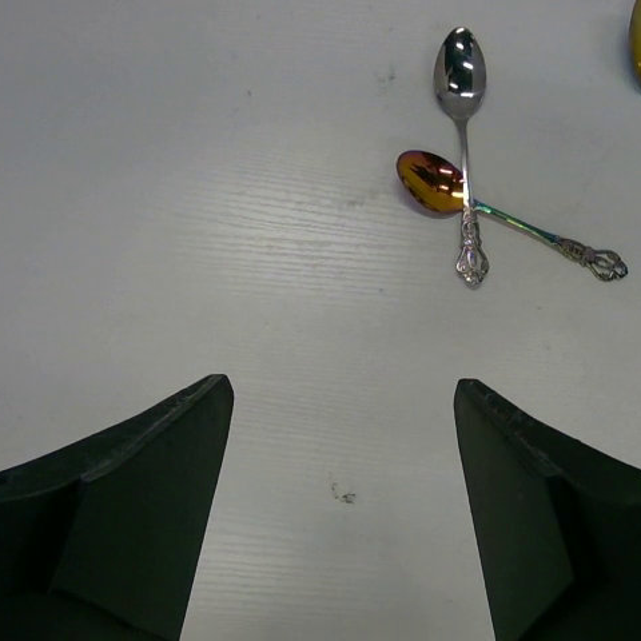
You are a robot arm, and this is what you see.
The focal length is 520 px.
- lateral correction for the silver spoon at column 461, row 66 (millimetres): right 67
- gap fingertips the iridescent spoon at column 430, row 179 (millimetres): 208
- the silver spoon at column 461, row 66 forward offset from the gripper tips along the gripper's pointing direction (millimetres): 254
